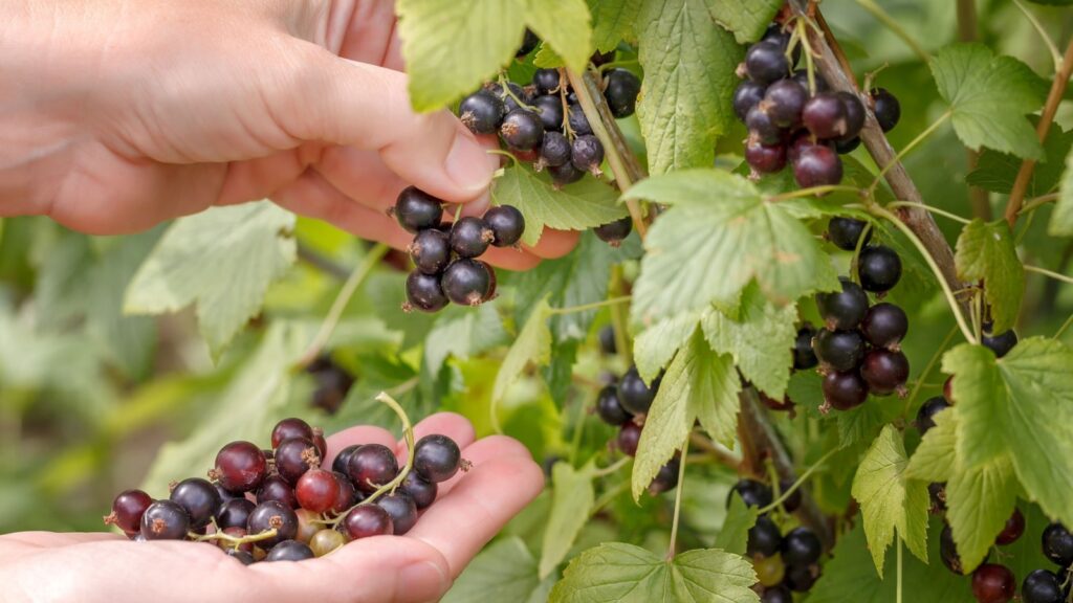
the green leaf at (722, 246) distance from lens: 34.4cm.
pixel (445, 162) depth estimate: 41.5cm.
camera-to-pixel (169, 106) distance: 43.9cm.
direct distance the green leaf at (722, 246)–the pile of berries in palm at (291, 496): 15.3cm.
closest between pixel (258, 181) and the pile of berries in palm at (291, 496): The pile of berries in palm at (291, 496).
